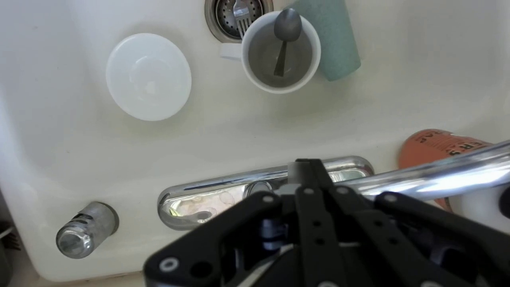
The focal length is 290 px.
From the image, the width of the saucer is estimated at 14cm.
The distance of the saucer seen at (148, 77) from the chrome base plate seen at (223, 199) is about 27cm.
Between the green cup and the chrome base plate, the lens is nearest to the chrome base plate.
